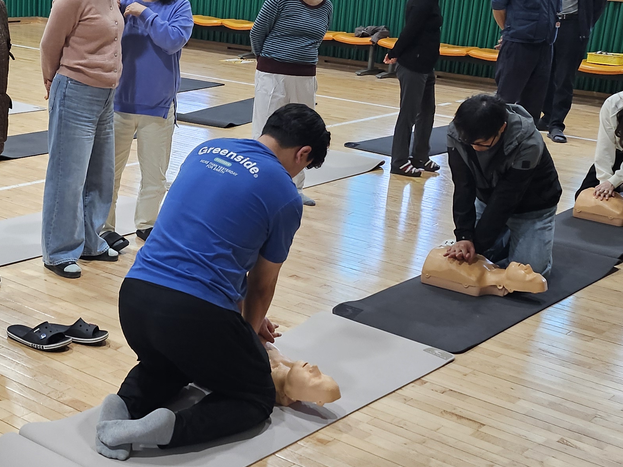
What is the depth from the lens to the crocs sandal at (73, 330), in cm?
431.5
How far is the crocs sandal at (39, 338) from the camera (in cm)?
428.7
